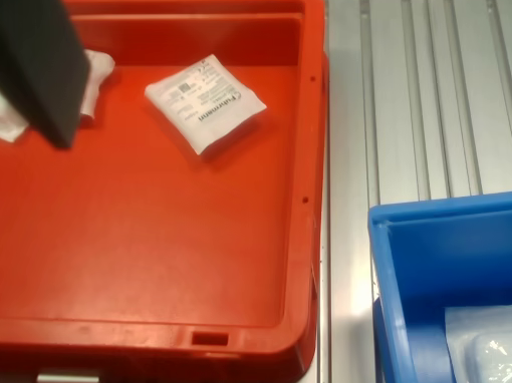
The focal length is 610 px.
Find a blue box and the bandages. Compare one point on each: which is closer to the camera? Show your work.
Blue box: at (486, 225), depth ~ 35.1 cm
Bandages: at (206, 102), depth ~ 51.3 cm
Compare the depths: 35.1 < 51.3
Closer to the camera: blue box
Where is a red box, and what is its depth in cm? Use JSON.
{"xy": [186, 338], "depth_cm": 35.8}
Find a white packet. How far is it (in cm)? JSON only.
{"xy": [506, 364], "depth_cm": 37.9}
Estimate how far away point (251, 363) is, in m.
0.377
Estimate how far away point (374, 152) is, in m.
0.513
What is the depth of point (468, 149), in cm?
50.9
